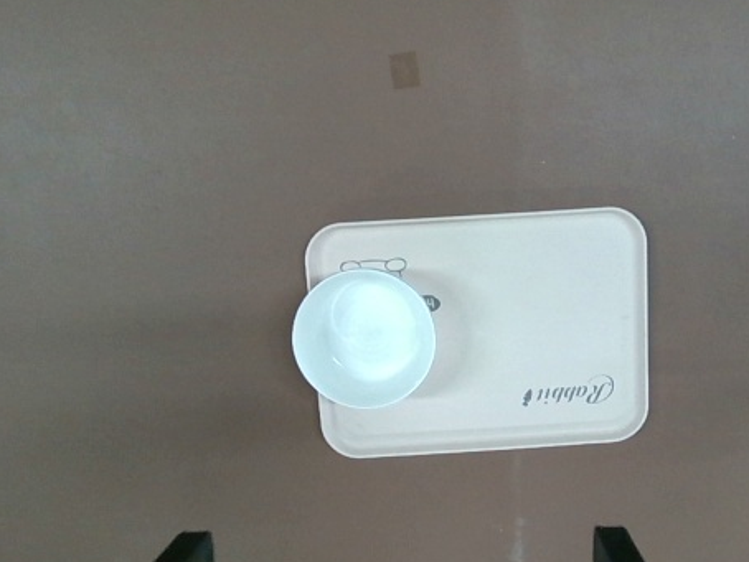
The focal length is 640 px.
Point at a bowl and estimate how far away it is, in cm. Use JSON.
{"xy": [363, 338], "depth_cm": 57.5}
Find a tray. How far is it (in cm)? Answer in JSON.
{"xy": [550, 317], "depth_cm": 59.1}
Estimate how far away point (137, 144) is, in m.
0.561
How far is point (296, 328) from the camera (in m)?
0.541
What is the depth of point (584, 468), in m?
0.616
